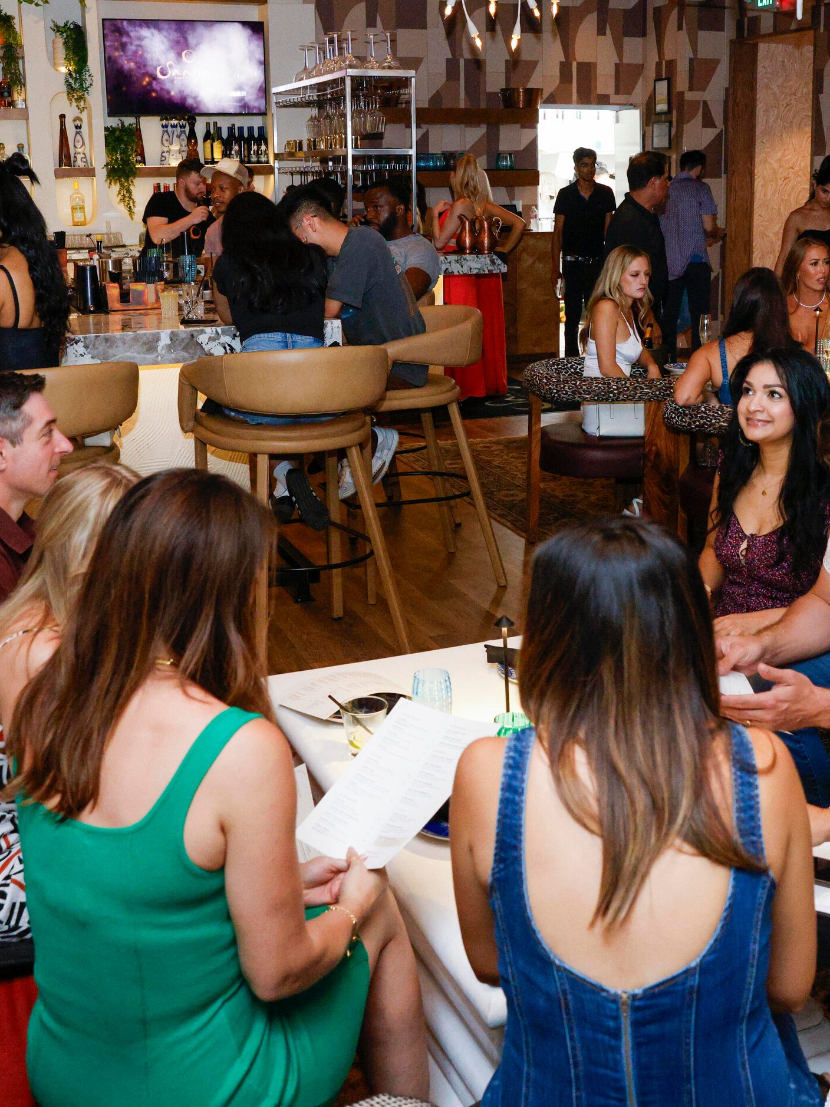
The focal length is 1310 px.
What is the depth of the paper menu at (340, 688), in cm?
254.7
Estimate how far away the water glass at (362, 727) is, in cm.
234.2
